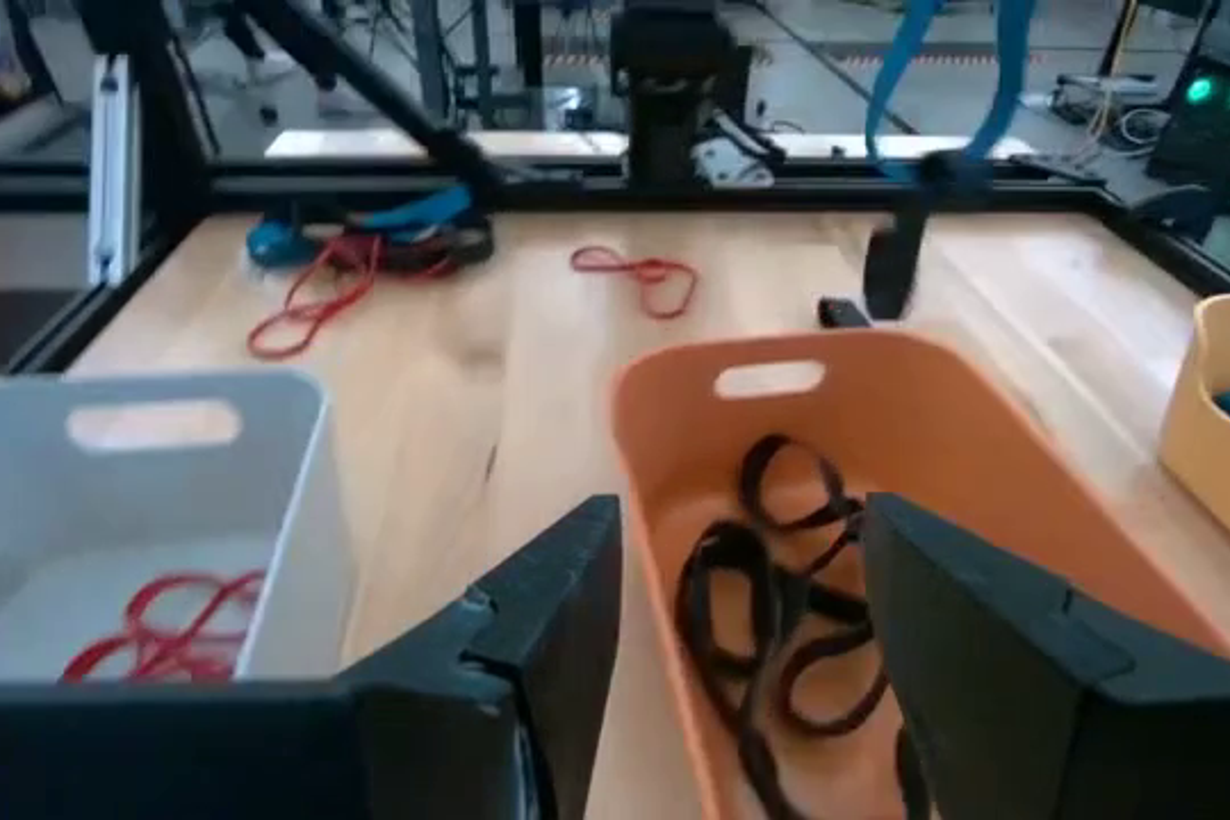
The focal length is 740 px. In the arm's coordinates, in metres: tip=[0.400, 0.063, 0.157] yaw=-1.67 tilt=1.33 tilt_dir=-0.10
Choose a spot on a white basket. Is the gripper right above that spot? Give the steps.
White basket: at (69, 515)
Spot straight below the gripper: below the picture
Offset right in the picture ~ -0.236 m
Offset up in the picture ~ 0.129 m
Picture right, in the arm's axes = (cos(yaw), sin(yaw)) = (cos(-1.67), sin(-1.67)) = (-0.099, -0.995)
Picture up, in the arm's axes = (-sin(yaw), cos(yaw)) = (0.995, -0.099)
Move = offset right * picture right + offset up * picture up = -0.236 * (-0.099, -0.995) + 0.129 * (0.995, -0.099) = (0.152, 0.222) m
Target = tip + move = (0.400, 0.063) + (0.152, 0.222) = (0.552, 0.285) m
Length of the move = sqrt(0.152**2 + 0.222**2) = 0.269 m
Lined up (within 0.02 m)? 0.269 >= 0.02, so no
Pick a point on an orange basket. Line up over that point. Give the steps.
Orange basket: at (880, 399)
Spot straight below the gripper: below the picture
Offset right in the picture ~ 0.085 m
Offset up in the picture ~ 0.184 m
Picture right, in the arm's axes = (cos(yaw), sin(yaw)) = (cos(-1.67), sin(-1.67)) = (-0.099, -0.995)
Picture up, in the arm's axes = (-sin(yaw), cos(yaw)) = (0.995, -0.099)
Move = offset right * picture right + offset up * picture up = 0.085 * (-0.099, -0.995) + 0.184 * (0.995, -0.099) = (0.175, -0.103) m
Target = tip + move = (0.400, 0.063) + (0.175, -0.103) = (0.575, -0.040) m
Length of the move = sqrt(0.175**2 + (-0.103)**2) = 0.203 m
Already lined up (within 0.02 m)? 0.203 >= 0.02, so no
